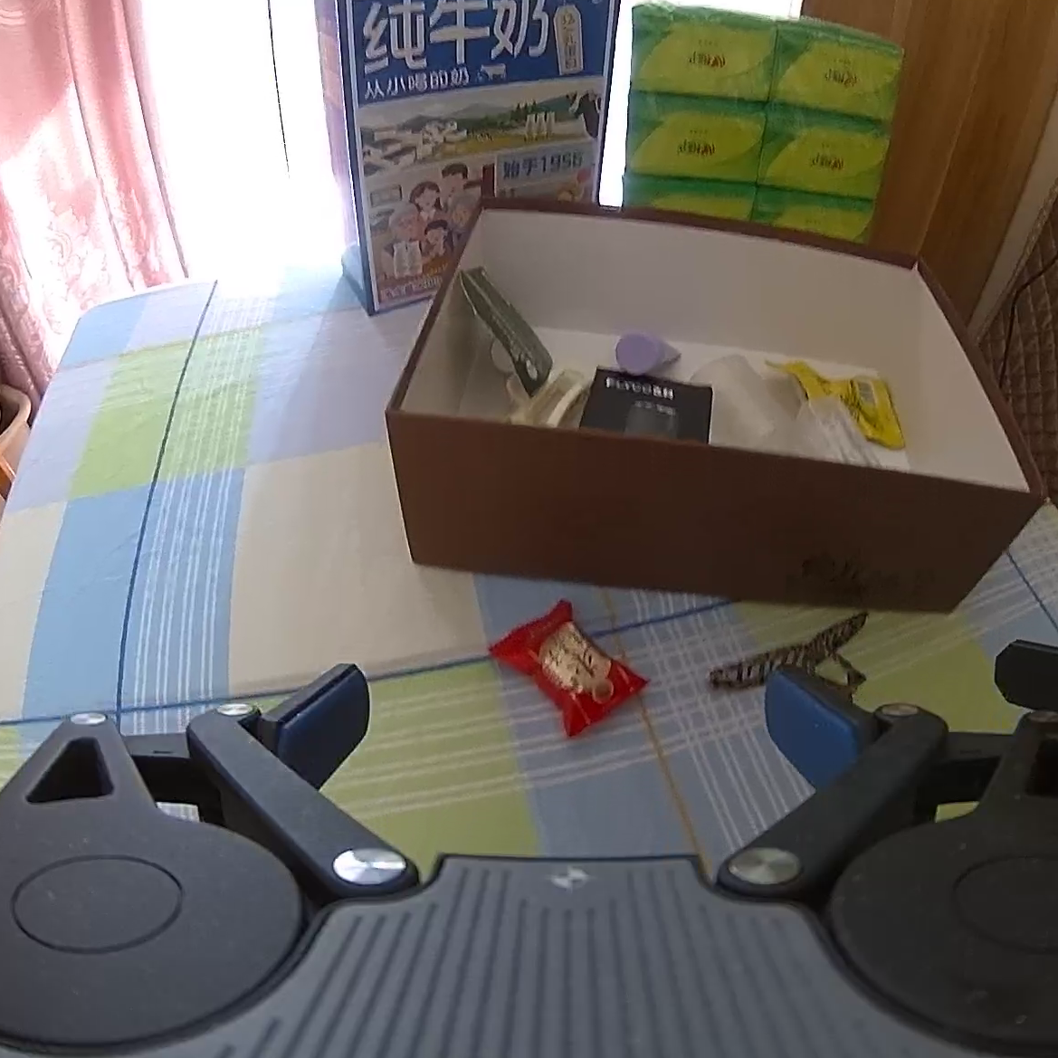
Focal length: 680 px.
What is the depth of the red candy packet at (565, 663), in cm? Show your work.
True size ≈ 6.4 cm
Endpoints: (526, 623), (610, 711)
Size in pixels = sqrt((610 - 526)^2 + (711 - 623)^2) = 122 px
Distance = focal length * true size / size in pixels = 680 * 6.4 / 122 = 35.7 cm
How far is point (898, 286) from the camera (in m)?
0.468
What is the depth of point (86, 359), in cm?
49.7
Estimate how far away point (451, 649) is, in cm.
35.8
